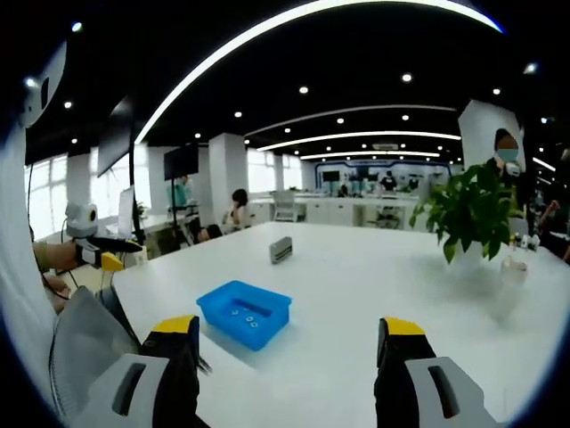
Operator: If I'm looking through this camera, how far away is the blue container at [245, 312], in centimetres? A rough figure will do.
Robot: Approximately 38 centimetres.
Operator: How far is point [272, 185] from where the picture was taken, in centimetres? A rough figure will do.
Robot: Approximately 562 centimetres.
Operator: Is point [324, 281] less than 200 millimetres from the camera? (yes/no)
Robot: No.
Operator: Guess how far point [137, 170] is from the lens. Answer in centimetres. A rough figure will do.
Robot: Approximately 309 centimetres.
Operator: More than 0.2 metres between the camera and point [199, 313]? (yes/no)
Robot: Yes.
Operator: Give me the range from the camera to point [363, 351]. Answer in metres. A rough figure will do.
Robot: Approximately 0.25 metres.
